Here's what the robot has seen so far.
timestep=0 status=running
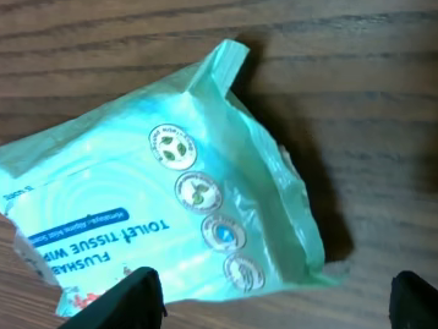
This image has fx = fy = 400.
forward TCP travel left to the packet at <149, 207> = 3 cm
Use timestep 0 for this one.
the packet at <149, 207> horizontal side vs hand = left
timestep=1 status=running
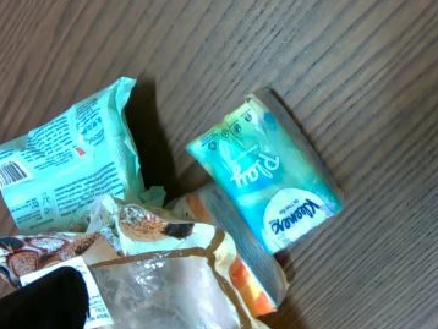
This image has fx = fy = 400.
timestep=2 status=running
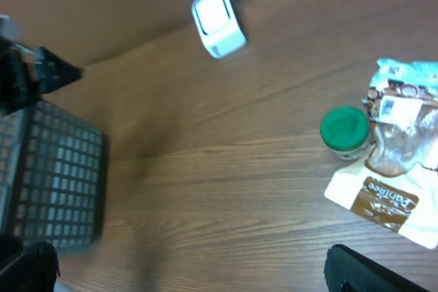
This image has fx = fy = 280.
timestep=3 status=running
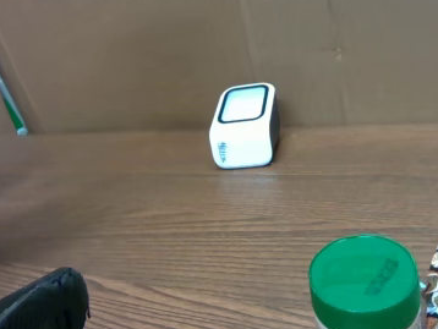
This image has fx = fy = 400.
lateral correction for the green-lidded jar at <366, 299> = right
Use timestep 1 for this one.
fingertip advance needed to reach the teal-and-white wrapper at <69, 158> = 13 cm
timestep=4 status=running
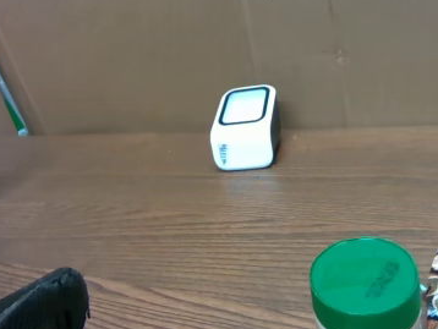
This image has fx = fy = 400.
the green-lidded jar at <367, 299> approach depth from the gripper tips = 9 cm
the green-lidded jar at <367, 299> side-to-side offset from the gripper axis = right: 5 cm
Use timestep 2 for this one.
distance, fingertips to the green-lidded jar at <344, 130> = 39 cm
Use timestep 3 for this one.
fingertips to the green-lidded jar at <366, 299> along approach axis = 9 cm
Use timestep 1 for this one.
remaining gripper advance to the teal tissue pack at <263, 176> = 10 cm
